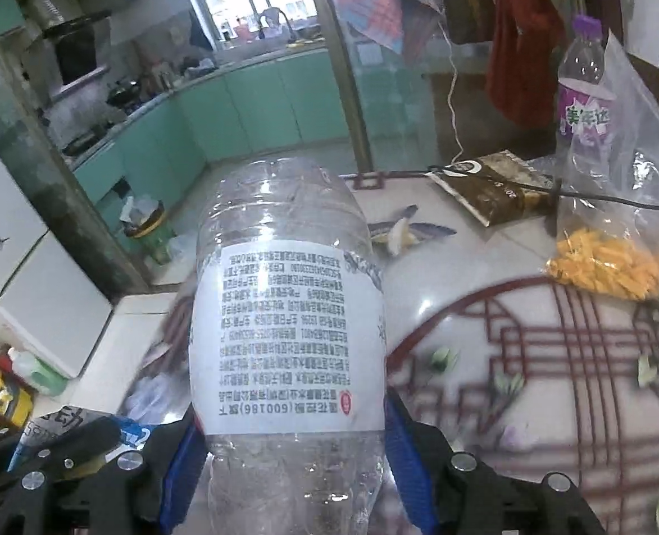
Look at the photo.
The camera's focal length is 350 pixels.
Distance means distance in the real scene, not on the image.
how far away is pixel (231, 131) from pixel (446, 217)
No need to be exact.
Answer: 243 centimeters.
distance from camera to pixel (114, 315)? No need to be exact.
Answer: 161 centimeters.
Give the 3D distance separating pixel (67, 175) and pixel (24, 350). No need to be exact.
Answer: 88 centimeters.
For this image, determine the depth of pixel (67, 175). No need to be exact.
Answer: 119 centimeters.
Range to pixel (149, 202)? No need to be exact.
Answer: 171 centimeters.
